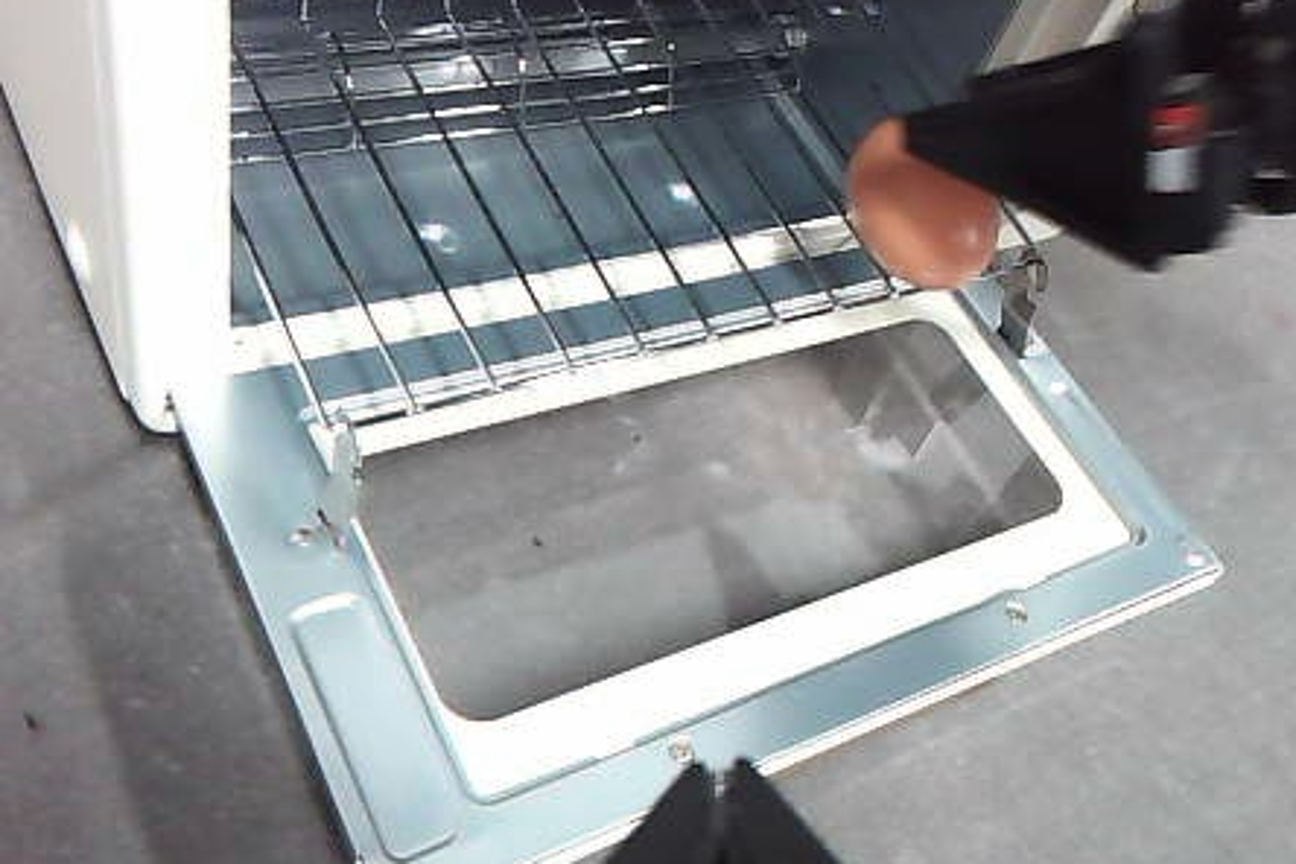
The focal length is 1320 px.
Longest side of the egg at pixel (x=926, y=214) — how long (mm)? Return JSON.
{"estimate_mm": 56}
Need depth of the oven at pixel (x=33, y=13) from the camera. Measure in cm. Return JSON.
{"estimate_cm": 32.9}
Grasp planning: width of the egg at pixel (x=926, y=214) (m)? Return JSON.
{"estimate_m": 0.034}
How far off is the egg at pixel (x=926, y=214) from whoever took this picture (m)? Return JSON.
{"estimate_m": 0.409}
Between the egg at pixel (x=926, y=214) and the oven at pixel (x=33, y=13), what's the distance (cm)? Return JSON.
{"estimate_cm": 24.9}
